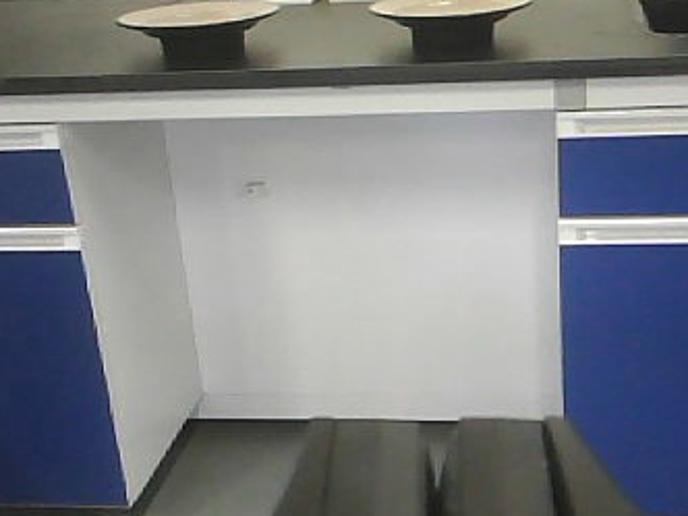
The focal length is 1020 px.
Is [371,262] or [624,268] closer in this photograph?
[624,268]

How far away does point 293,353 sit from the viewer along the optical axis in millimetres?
1893

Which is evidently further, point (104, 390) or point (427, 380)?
point (427, 380)

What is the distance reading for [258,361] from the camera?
191.2 centimetres

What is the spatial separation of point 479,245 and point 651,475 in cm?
49.0

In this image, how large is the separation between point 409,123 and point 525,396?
543 mm

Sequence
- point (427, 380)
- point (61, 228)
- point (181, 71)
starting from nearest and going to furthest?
point (181, 71), point (61, 228), point (427, 380)

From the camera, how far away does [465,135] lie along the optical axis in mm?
1667

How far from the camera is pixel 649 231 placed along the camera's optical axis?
4.274 ft

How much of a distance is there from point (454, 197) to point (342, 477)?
1.629 meters

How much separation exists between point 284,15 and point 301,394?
2.270 ft

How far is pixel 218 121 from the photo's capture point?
1.747 meters

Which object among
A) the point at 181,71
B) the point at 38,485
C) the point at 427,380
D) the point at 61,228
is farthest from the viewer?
the point at 427,380

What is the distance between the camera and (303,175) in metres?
1.753

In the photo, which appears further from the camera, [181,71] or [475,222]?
[475,222]

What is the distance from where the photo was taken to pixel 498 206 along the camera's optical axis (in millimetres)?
1704

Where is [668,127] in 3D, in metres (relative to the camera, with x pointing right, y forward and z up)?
(0.403, 1.244, 0.162)

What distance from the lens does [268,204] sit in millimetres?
1786

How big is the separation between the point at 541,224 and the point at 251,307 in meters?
0.545

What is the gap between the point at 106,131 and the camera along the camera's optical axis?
155.2cm

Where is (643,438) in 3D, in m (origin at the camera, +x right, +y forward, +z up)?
(0.421, 1.424, -0.255)

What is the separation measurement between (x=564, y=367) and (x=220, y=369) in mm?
751

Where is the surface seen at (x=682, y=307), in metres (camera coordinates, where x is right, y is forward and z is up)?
(0.450, 1.334, -0.067)
